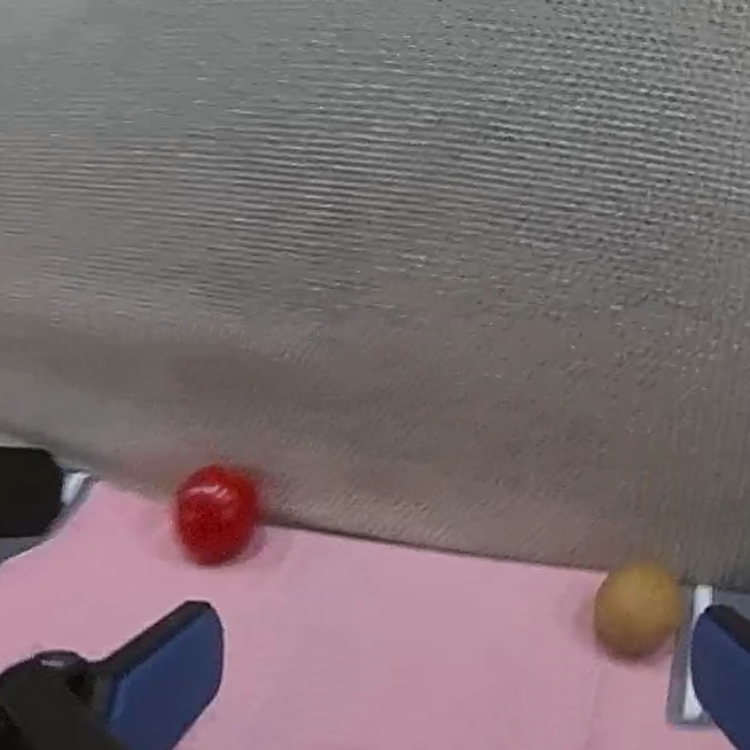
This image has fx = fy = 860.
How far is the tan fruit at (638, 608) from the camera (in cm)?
23.1
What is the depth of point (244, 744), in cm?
19.7
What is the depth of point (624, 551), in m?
0.219
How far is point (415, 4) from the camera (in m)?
0.176
